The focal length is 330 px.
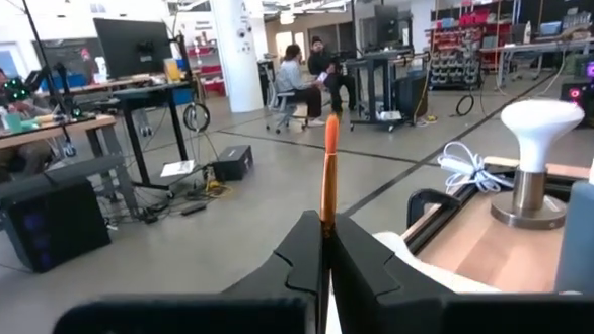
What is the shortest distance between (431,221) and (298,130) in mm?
4068

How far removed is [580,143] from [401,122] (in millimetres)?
1771

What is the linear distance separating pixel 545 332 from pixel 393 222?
7.224 feet

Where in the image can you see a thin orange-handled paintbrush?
(328, 166)

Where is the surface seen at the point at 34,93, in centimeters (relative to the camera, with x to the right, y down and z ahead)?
(-211.8, -59.5, 260.9)

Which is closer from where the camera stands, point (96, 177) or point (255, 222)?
point (255, 222)

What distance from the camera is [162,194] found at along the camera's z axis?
290.7cm

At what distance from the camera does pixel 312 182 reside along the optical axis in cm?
287.6

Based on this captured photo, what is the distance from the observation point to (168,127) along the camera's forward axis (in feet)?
16.367

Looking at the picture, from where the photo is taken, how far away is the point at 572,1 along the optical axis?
16.458 ft

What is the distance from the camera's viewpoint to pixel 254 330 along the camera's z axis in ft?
0.117

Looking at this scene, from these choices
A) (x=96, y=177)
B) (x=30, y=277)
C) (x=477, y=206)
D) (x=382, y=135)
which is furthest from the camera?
(x=382, y=135)

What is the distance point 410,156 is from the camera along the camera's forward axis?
3.152 m

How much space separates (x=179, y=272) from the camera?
1884 millimetres

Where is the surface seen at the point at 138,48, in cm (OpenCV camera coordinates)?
(-124.4, -93.4, 255.1)

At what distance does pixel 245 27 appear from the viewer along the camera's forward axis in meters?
5.389

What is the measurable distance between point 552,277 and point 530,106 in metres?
0.234
